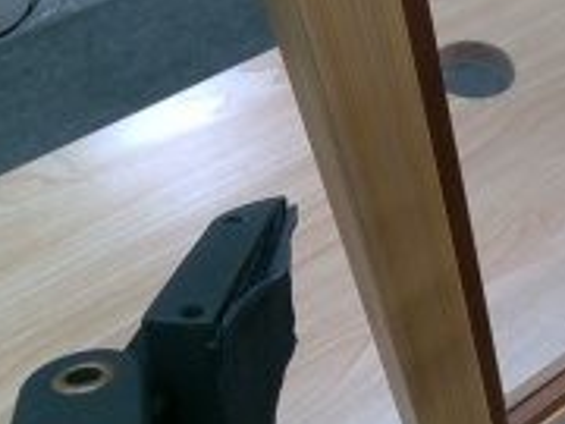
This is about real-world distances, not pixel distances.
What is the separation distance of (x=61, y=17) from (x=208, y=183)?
1360 mm

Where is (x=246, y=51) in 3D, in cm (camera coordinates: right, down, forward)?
(-6.9, -33.2, 143.9)

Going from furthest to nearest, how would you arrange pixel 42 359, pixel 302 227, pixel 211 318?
pixel 302 227 > pixel 42 359 > pixel 211 318

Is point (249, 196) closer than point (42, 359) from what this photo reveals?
No

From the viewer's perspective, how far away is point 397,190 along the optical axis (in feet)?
0.402

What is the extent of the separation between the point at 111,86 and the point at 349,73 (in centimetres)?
137.1

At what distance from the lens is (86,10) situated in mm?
1582

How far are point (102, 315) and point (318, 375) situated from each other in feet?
0.331

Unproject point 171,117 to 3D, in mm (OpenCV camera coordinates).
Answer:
(-59, -52, 387)

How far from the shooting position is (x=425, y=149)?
4.79 inches

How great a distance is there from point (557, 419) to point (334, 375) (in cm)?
11.9

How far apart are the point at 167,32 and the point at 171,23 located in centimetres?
3.2

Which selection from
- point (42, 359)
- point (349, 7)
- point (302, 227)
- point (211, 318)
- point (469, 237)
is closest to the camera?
point (211, 318)

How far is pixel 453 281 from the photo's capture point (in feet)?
0.448

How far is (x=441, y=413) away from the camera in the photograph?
0.496 ft

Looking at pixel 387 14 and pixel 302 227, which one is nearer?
pixel 387 14

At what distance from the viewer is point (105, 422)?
6.5 cm

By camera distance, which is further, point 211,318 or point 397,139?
point 397,139

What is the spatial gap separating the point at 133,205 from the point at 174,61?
1.143m

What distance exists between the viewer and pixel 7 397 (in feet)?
0.978

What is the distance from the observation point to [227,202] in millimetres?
344

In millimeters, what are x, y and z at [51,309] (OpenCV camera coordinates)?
(-100, 43, 321)

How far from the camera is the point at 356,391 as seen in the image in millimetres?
276
